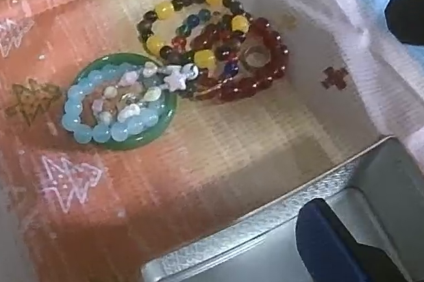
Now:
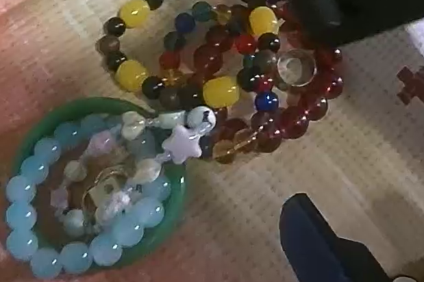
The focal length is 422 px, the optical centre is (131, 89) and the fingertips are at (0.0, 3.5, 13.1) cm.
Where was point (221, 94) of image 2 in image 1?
[204, 59]
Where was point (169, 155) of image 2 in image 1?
[166, 85]
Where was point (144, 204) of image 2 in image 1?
[147, 112]
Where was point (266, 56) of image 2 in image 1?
[235, 42]
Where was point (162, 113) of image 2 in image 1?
[168, 65]
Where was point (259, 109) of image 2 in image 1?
[226, 72]
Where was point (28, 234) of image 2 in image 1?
[75, 117]
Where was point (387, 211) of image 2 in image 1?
[301, 149]
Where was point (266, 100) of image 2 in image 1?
[231, 67]
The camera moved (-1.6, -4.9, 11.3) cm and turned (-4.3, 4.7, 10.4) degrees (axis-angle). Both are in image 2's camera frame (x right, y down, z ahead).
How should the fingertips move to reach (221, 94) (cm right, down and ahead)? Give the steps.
Same point in image 1: (204, 59)
Lens distortion: small
With the camera's turn undone = (204, 59) rotated by (4.3, -4.7, -10.4) degrees = (160, 18)
Shift in y = 18 - 94 = -76 px
Pixels from centre = 18 - 89 = -71 px
Depth = (focal length * move down - pixels from centre * move ahead) / shift = (422 * (-4.9) - (-71) * 11.3) / (-76) = (-2067.8 - (-802.3)) / (-76) = -1265.5 / (-76) = 16.7 cm
Right of the camera = (x - centre x) * depth / focal length = (221 - 131) * 16.7 / 422 = 3.6 cm
Down from the camera = (y - centre y) * depth / focal length = (94 - 89) * 16.7 / 422 = 0.2 cm
From the fingertips = (right, down, depth) - fingertips = (3.6, 0.2, 16.7) - (0.0, 3.5, 13.1) = (3.6, -3.3, 3.6) cm
Between the fingers? no
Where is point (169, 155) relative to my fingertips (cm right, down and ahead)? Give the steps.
Same point in image 1: (166, 85)
Lens distortion: small
With the camera's turn undone = (166, 85) rotated by (4.3, -4.7, -10.4) degrees = (127, 50)
Shift in y = 50 - 155 = -105 px
Pixels from centre = 50 - 89 = -39 px
Depth = (focal length * move down - pixels from centre * move ahead) / shift = (422 * (-4.9) - (-39) * 11.3) / (-105) = (-2067.8 - (-440.7)) / (-105) = -1627.1 / (-105) = 15.5 cm
Right of the camera = (x - centre x) * depth / focal length = (169 - 131) * 15.5 / 422 = 1.4 cm
Down from the camera = (y - centre y) * depth / focal length = (155 - 89) * 15.5 / 422 = 2.4 cm
From the fingertips = (right, down, depth) - fingertips = (1.4, 2.4, 15.5) - (0.0, 3.5, 13.1) = (1.4, -1.1, 2.4) cm
Between the fingers? no
